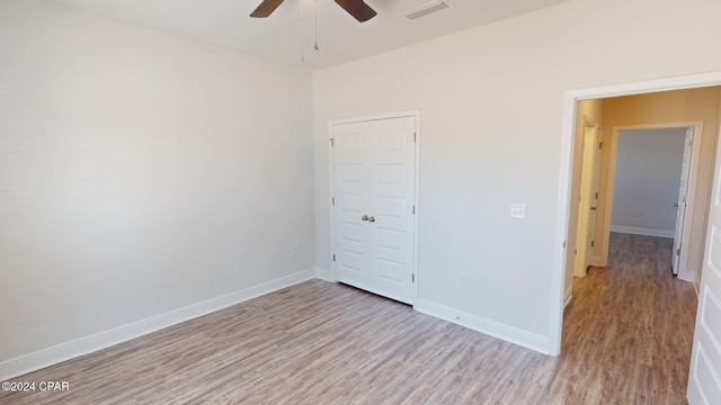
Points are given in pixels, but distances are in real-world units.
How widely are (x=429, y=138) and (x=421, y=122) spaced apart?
0.20 metres

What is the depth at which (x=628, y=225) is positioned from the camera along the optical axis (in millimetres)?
7707

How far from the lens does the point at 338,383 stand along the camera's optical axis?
98.8 inches

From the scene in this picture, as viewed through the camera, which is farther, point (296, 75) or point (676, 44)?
point (296, 75)

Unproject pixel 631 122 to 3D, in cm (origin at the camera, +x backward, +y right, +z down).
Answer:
(-484, 385, -114)

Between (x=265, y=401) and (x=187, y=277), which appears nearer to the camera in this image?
(x=265, y=401)

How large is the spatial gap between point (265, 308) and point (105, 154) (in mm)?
2136

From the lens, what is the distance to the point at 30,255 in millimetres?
2615

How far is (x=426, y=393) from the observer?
7.84ft

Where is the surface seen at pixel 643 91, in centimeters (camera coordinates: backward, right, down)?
(-234, 194, -76)

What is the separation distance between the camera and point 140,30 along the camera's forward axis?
3.02m

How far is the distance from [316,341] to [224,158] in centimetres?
214

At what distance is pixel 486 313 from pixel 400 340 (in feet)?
2.84

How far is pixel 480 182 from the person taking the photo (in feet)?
10.4

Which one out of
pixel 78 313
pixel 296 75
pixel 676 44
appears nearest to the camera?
pixel 676 44

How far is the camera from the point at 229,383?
2.51m

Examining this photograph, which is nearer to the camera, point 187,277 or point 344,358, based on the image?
point 344,358

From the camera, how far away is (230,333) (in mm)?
3244

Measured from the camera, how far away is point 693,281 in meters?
4.52

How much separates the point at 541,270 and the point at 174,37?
3.95 m

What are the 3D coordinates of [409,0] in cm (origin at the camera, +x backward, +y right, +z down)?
(-254, 37, -151)

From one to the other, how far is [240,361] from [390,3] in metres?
3.07

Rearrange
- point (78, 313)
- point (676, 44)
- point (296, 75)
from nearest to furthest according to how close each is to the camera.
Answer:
1. point (676, 44)
2. point (78, 313)
3. point (296, 75)
